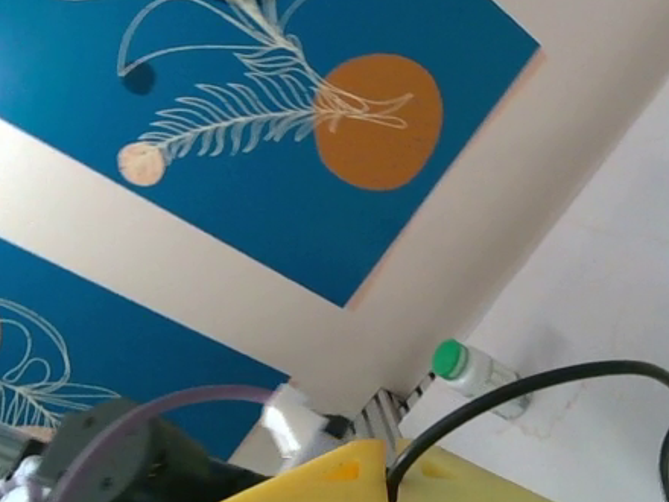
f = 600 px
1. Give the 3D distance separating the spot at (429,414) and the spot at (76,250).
18 inches
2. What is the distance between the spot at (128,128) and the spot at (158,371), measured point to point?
12 inches
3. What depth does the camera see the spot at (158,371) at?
31 inches
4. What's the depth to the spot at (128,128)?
26 inches
